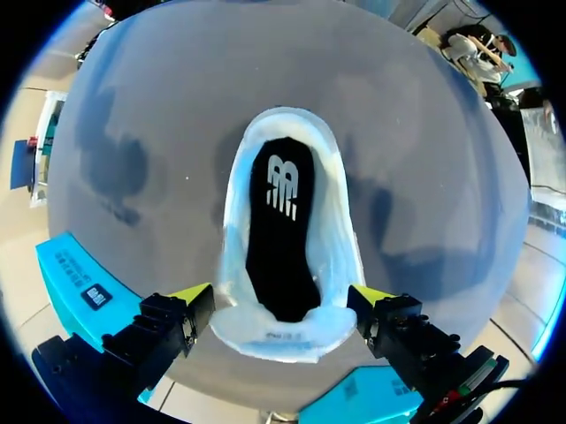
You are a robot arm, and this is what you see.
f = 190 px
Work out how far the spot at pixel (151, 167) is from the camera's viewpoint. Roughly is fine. That's 21 cm.
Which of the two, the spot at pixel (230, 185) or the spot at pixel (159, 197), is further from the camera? The spot at pixel (159, 197), by depth.
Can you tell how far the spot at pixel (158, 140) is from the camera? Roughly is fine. About 20 cm.
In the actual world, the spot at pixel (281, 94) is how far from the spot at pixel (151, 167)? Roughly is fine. Estimated: 20 cm.
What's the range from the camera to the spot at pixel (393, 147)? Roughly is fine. That's 19 cm.
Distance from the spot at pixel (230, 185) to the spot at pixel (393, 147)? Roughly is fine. Approximately 20 cm.
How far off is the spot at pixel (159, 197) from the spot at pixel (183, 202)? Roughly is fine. Approximately 4 cm.
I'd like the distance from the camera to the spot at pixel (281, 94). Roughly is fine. About 19 cm from the camera.
